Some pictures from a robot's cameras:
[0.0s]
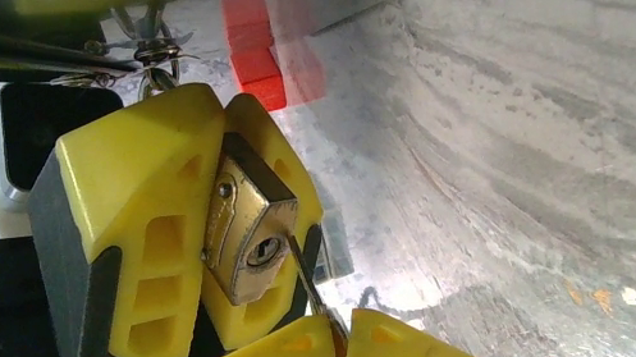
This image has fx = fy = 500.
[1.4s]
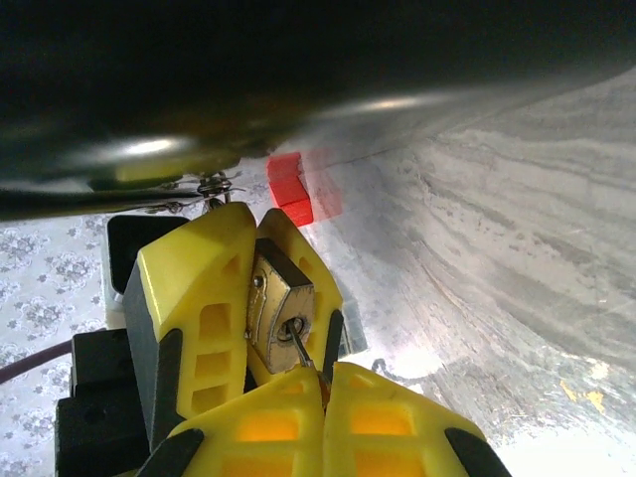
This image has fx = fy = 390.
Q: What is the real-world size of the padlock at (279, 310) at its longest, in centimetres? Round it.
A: 3 centimeters.
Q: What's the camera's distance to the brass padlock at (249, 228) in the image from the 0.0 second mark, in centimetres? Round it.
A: 10 centimeters.
